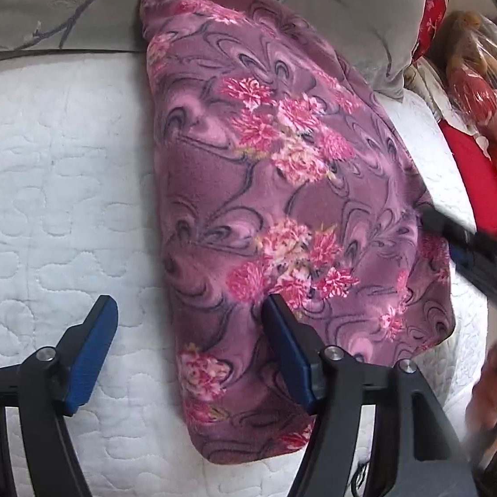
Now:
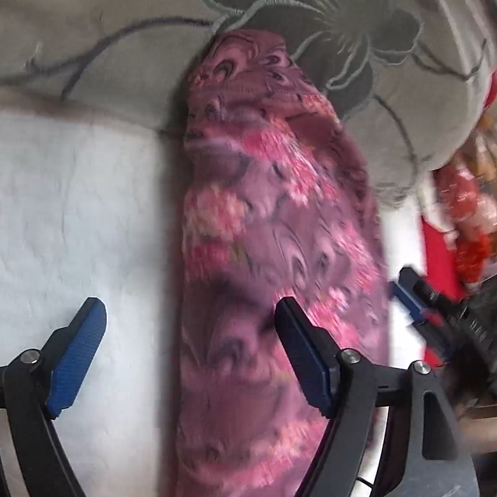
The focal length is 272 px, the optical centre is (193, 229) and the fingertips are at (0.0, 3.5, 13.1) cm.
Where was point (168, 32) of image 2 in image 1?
out of view
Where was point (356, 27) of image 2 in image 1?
out of view
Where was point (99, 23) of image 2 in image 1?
out of view
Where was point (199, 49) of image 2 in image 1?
out of view
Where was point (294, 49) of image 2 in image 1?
out of view
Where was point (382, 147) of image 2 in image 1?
[334, 24]
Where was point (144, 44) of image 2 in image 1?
[104, 2]
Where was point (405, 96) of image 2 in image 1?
out of view
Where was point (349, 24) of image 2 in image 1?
out of view
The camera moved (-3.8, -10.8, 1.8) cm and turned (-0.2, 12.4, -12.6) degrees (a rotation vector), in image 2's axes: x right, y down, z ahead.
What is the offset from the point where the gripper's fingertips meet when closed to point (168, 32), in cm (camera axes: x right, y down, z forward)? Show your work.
In image 1: out of view, so can't triangulate
Estimated depth ≈ 13.4 cm
Right of the camera ≈ -1.5 cm
Down from the camera ≈ -12.0 cm
From the fingertips = (right, down, depth) - fingertips = (-1.5, -12.0, 13.4) - (0.0, 3.5, 13.1) = (-1.5, -15.5, 0.3) cm
Between the fingers? no
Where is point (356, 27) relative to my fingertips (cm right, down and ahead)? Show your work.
In image 1: out of view, so can't triangulate
Estimated depth ≈ 13.1 cm
Right of the camera ≈ 12.1 cm
Down from the camera ≈ -14.9 cm
From the fingertips = (right, down, depth) - fingertips = (12.1, -14.9, 13.1) - (0.0, 3.5, 13.1) = (12.1, -18.4, 0.0) cm
Between the fingers? no
